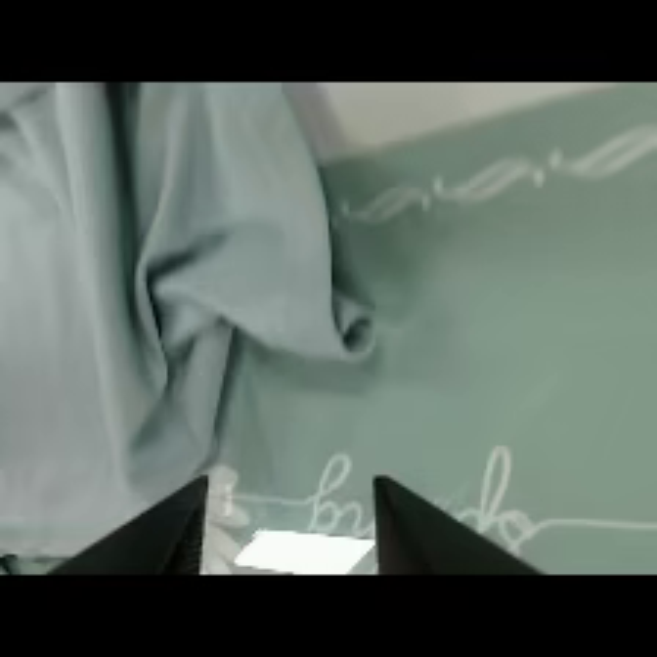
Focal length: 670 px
- Distance of the spot at pixel (567, 532) from the lens (centimetres)? A rough figure will do.
= 23
- Distance of the spot at pixel (503, 412) from the lens (centimetres)? A rough figure will do.
= 23
- Distance of the spot at pixel (156, 239) from the lens (centimetres)? A rough figure will do.
= 29
- Distance of the spot at pixel (200, 529) from the lens (centimetres)? A rough figure will do.
= 18
- Distance of the spot at pixel (412, 555) from the lens (centimetres)? A rough figure will do.
= 16
- Distance of the spot at pixel (77, 503) from the lens (centimetres)? A rough figure will do.
= 40
- Range to the spot at pixel (385, 236) (centimetres)? A rough figure will do.
= 23
- What is the Euclidean distance between the spot at pixel (385, 236) and the spot at pixel (200, 529) (centimetres)? A rough figure will do.
= 12
